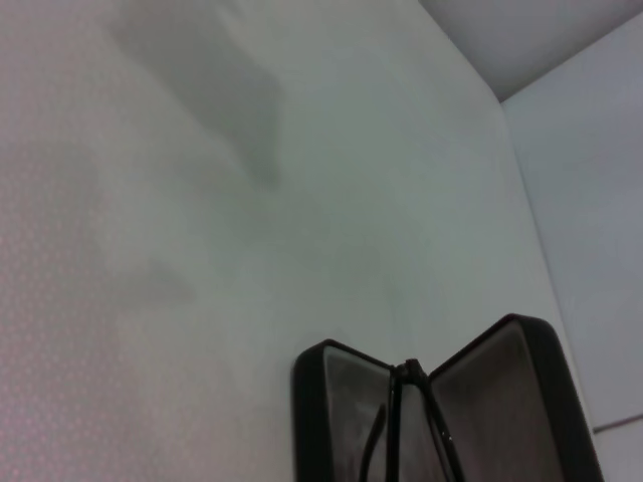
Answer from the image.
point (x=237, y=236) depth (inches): 9.6
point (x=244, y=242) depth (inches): 9.7
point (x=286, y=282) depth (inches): 10.0
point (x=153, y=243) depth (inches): 8.2
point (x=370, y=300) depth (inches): 11.8
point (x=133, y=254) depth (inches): 7.9
